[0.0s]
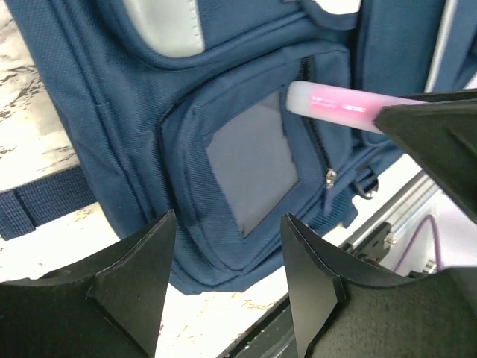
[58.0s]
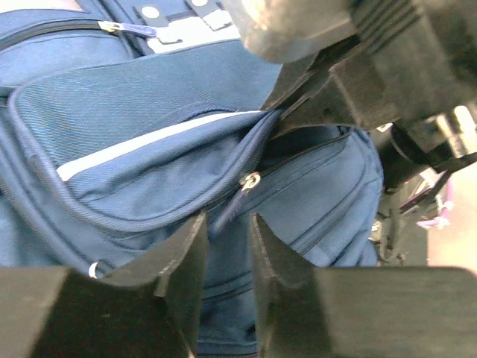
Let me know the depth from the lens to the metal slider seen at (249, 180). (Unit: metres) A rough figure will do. 0.16 metres
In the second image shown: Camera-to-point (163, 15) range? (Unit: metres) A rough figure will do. 0.29 metres
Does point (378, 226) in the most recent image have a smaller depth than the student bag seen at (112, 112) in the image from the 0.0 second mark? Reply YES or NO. NO
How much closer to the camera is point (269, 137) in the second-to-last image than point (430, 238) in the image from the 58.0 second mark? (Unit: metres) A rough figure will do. 0.15 metres
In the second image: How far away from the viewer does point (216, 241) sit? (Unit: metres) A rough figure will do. 0.16 metres
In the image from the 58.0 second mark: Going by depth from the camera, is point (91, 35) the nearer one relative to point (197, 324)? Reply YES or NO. NO
